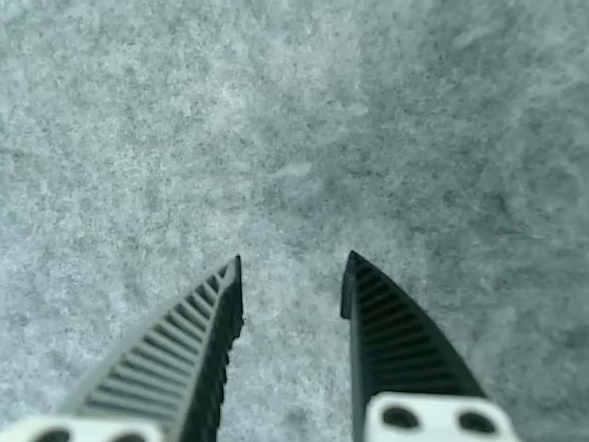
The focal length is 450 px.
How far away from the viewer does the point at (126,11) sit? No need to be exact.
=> 15 cm
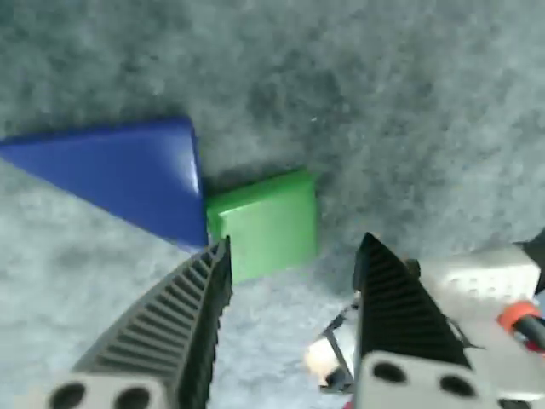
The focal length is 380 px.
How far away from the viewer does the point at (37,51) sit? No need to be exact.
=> 9 cm
